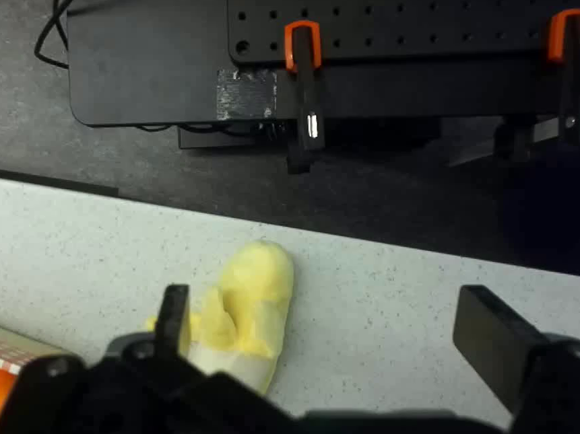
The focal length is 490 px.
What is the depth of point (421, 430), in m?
0.092
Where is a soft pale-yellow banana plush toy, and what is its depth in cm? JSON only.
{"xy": [239, 320], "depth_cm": 33.2}
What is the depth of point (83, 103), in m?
0.428
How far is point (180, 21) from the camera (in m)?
0.409
